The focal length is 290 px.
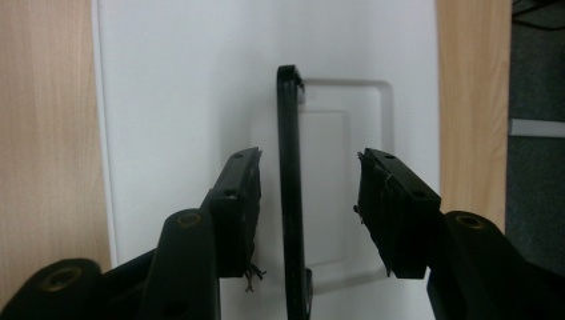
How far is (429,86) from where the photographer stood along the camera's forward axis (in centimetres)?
17.1

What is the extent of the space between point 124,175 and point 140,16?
0.243 ft

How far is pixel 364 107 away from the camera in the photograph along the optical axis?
0.160 m

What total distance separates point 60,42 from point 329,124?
9.17 inches

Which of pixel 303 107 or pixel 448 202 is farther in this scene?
pixel 448 202

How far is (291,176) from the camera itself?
88 millimetres

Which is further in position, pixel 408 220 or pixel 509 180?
pixel 509 180

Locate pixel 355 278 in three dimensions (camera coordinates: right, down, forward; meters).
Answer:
(0.041, 0.066, 0.160)

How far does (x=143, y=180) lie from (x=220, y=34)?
79 millimetres

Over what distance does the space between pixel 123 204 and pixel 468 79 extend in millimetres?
399

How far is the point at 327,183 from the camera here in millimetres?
153

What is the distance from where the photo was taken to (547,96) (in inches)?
49.72

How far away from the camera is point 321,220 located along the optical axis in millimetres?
152

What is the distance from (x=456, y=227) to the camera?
0.067 meters

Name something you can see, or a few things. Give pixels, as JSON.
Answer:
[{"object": "lid", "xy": [173, 100]}]

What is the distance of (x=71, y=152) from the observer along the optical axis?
0.785ft

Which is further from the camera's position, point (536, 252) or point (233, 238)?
point (536, 252)

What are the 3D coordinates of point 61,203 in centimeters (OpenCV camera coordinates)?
(-18.3, 3.7, 23.9)
